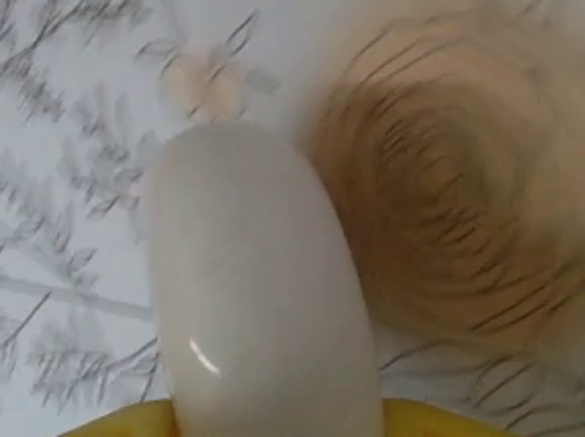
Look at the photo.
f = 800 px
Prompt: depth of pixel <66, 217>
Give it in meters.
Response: 0.154 meters

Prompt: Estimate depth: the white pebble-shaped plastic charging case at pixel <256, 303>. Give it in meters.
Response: 0.078 meters

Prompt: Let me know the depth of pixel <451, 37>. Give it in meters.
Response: 0.094 meters

